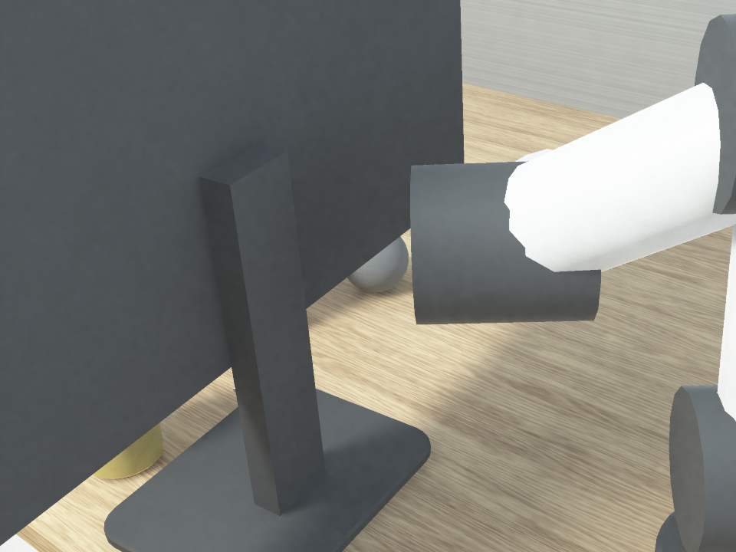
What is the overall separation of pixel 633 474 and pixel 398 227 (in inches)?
10.48

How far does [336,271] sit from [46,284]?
27.5 cm

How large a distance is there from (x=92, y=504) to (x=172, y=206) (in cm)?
29.6

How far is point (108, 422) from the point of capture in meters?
0.637

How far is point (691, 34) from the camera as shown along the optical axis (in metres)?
1.253

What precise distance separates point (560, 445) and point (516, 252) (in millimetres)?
272

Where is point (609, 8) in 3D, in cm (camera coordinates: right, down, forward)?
(30.0, -33.3, 130.9)

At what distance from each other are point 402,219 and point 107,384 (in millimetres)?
315

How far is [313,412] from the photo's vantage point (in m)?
0.774

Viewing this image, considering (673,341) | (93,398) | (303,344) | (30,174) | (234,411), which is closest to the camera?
(30,174)

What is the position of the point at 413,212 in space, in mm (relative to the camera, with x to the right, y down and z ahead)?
(27, -37, 621)

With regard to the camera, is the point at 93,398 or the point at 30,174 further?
the point at 93,398

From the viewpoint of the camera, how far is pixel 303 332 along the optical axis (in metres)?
0.737

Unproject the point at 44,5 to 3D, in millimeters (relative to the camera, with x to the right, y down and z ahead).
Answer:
(-161, -134, 524)

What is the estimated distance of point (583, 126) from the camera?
1354mm

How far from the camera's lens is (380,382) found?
91.8cm

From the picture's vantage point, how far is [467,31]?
1.469 metres

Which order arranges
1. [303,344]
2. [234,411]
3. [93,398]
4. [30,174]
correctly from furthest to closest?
[234,411], [303,344], [93,398], [30,174]

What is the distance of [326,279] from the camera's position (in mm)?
791

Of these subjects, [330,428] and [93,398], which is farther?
[330,428]

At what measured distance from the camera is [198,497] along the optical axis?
79.5cm

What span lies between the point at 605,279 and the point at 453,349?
18.8 cm

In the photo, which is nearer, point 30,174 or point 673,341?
point 30,174
